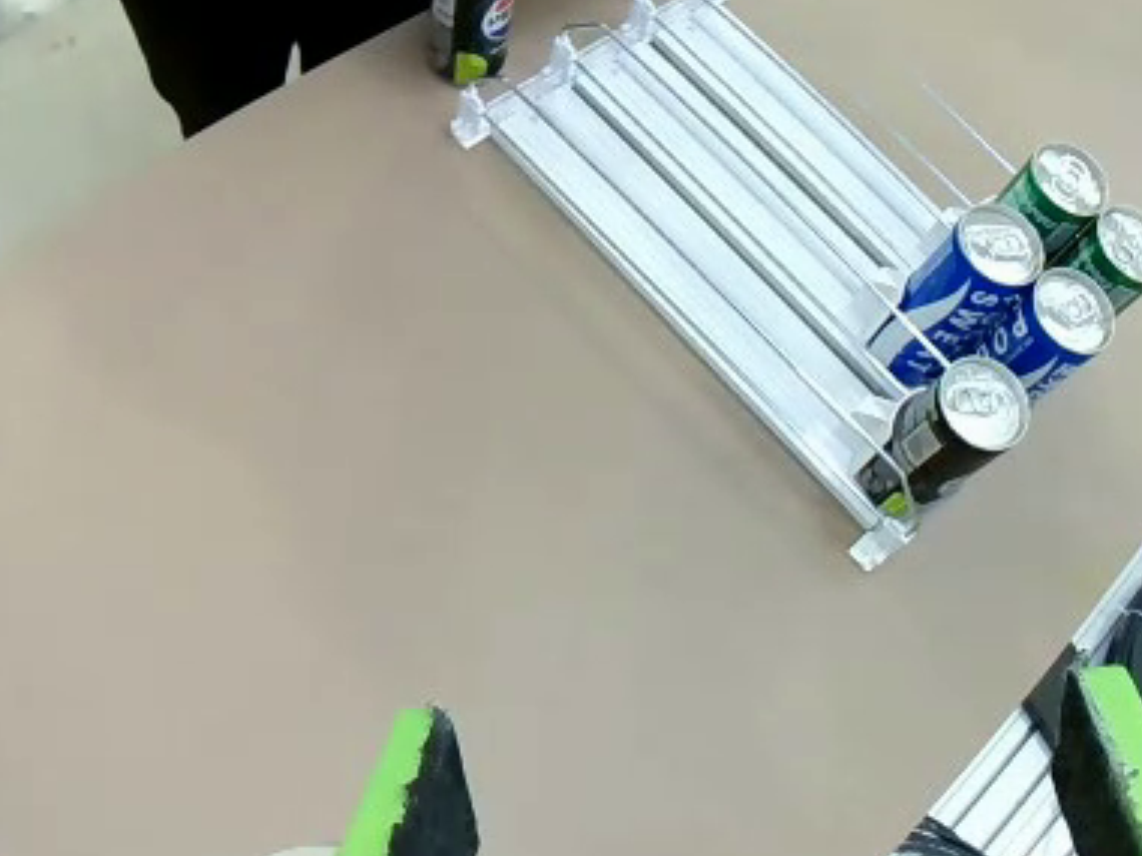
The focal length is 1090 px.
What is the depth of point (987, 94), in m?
0.807
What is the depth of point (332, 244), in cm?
62.1
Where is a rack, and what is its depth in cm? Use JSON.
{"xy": [719, 175], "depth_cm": 70.2}
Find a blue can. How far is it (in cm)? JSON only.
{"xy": [987, 265], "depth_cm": 55.1}
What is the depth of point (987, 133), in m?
0.788
